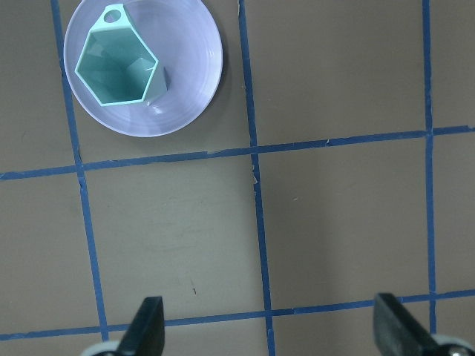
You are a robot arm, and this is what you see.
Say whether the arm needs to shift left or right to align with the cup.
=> Left.
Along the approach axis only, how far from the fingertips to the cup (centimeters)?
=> 28.8 centimeters.
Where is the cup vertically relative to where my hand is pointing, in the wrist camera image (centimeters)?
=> Up: 17.3 centimeters.
